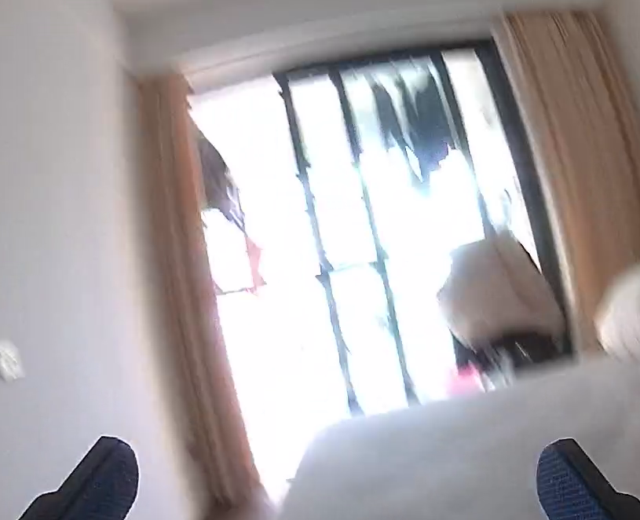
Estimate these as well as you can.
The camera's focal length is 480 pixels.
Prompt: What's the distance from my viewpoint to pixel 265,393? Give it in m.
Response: Around 3.413 m.

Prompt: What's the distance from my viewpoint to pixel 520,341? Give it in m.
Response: Around 2.103 m.

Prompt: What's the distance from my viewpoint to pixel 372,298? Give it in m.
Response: Around 3.450 m.

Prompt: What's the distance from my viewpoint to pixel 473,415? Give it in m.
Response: Around 1.264 m.

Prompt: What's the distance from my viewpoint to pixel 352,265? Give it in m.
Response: Around 3.472 m.

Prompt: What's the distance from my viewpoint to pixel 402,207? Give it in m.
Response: Around 3.484 m.

